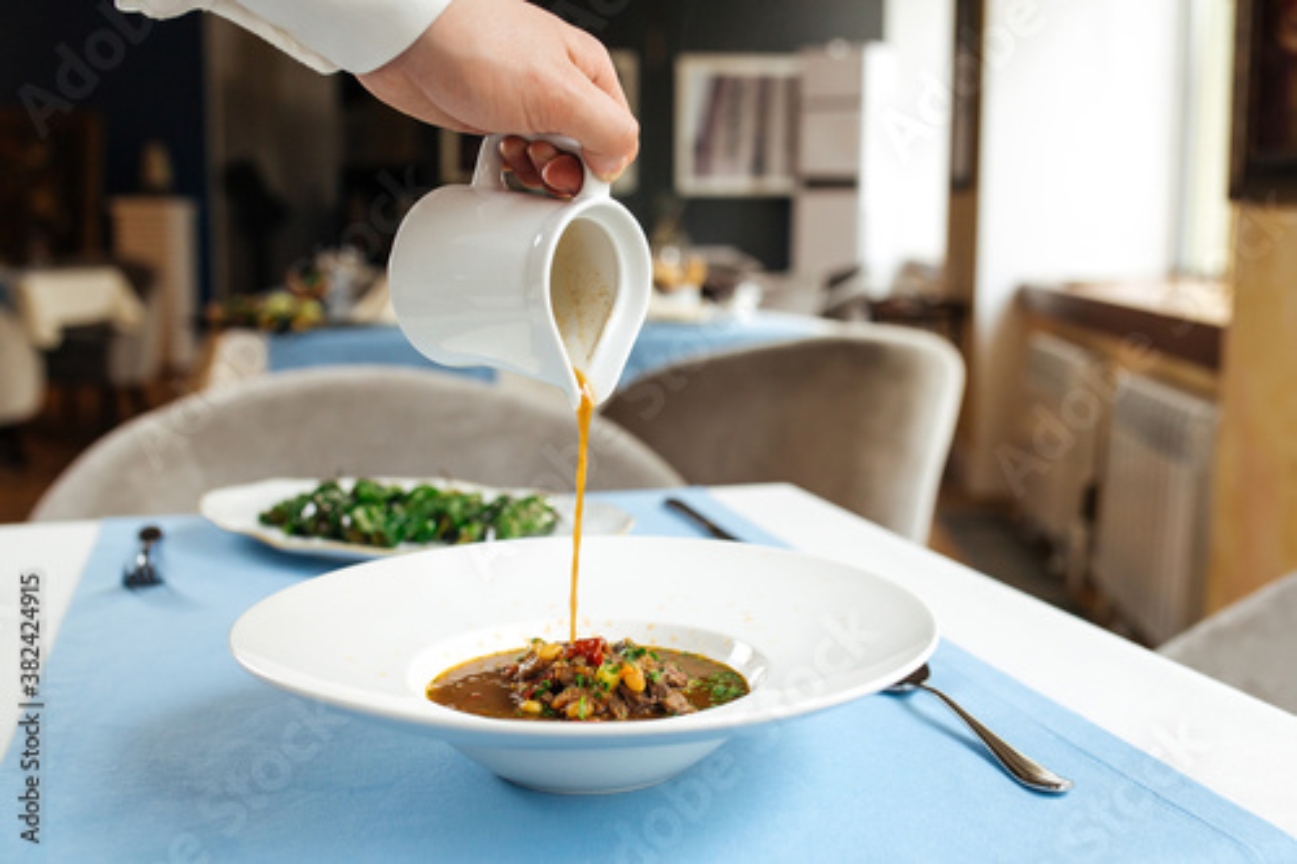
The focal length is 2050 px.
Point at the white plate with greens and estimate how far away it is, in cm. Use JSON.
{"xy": [286, 489], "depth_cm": 130.8}
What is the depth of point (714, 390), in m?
1.99
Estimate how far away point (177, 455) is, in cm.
159.8
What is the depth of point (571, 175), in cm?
95.2
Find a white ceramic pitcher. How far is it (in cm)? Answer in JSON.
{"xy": [522, 278], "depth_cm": 87.8}
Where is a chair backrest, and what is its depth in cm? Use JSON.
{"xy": [343, 439], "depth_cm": 163.5}
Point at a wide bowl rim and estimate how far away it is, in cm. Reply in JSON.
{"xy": [561, 730], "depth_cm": 73.1}
